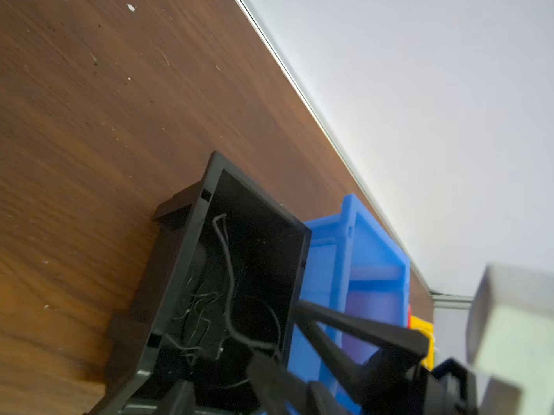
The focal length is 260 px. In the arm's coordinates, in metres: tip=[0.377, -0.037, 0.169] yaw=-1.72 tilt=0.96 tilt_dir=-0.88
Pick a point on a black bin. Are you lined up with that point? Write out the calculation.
Black bin: at (174, 341)
Spot straight below the gripper: (157, 354)
Error right in the image ≈ 0.050 m
Error up in the image ≈ -0.008 m (measured in the arm's xy plane; from this camera angle, the point appears above the landing spot)
Image right, in the arm's axes = (cos(yaw), sin(yaw)) = (cos(-1.72), sin(-1.72)) = (-0.149, -0.989)
Image up, in the arm's axes = (-sin(yaw), cos(yaw)) = (0.989, -0.149)
Move = error right * image right + error up * image up = 0.050 * (-0.149, -0.989) + (-0.008) * (0.989, -0.149) = (-0.015, -0.048) m
Goal = tip + move = (0.377, -0.037) + (-0.015, -0.048) = (0.362, -0.085) m
Length of the move = sqrt((-0.015)^2 + (-0.048)^2) = 0.050 m
Lined up (within 0.02 m)? 0.050 >= 0.02, so no
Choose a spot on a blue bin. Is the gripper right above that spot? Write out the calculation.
Blue bin: at (356, 278)
Spot straight below the gripper: (157, 354)
Error right in the image ≈ 0.286 m
Error up in the image ≈ 0.048 m
Image right, in the arm's axes = (cos(yaw), sin(yaw)) = (cos(-1.72), sin(-1.72)) = (-0.149, -0.989)
Image up, in the arm's axes = (-sin(yaw), cos(yaw)) = (0.989, -0.149)
Move = error right * image right + error up * image up = 0.286 * (-0.149, -0.989) + 0.048 * (0.989, -0.149) = (0.005, -0.290) m
Goal = tip + move = (0.377, -0.037) + (0.005, -0.290) = (0.382, -0.327) m
Length of the move = sqrt(0.005^2 + (-0.290)^2) = 0.290 m
Lined up (within 0.02 m)? 0.290 >= 0.02, so no
